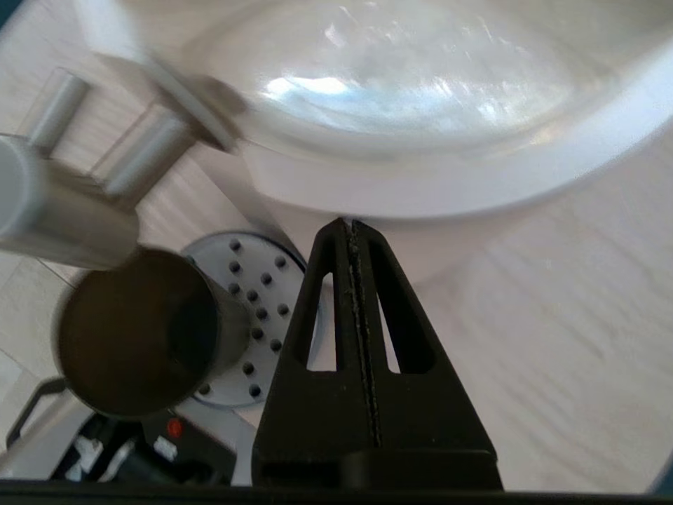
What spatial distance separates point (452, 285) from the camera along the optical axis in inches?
13.14

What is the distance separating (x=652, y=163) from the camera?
32.7 centimetres

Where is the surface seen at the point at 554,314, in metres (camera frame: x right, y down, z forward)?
(0.148, 0.042, 0.317)

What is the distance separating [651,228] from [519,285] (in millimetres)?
94

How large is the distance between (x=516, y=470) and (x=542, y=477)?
0.053 feet

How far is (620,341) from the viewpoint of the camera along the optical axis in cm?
30.6

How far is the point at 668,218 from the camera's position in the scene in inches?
12.48

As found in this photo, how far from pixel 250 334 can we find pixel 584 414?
223 millimetres

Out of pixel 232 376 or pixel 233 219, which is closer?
pixel 232 376

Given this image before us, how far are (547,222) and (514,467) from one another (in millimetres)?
169

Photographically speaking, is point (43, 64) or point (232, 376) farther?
point (43, 64)

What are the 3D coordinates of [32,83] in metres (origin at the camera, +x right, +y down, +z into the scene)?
(-0.261, -0.145, 0.368)

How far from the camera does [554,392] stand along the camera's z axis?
0.306 m

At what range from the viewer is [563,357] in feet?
1.017

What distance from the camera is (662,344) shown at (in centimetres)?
30.2

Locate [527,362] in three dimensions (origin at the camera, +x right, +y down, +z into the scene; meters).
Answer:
(0.129, 0.074, 0.313)

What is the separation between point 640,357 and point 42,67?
50.7cm

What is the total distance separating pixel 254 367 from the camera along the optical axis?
0.286 m

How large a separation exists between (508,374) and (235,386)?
0.183 metres

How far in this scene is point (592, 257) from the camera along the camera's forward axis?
32.0cm
